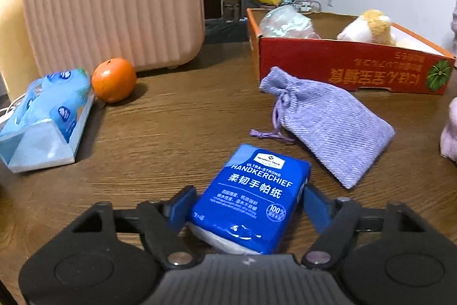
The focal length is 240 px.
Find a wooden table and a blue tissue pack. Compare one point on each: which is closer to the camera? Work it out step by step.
Wooden table: pixel (188, 123), depth ≈ 24.1 cm
Blue tissue pack: pixel (251, 198), depth ≈ 13.3 cm
Comparison: 13.3 < 24.1
Closer: blue tissue pack
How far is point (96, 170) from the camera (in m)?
0.184
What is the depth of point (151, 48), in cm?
31.1
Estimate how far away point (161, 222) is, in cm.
8.1
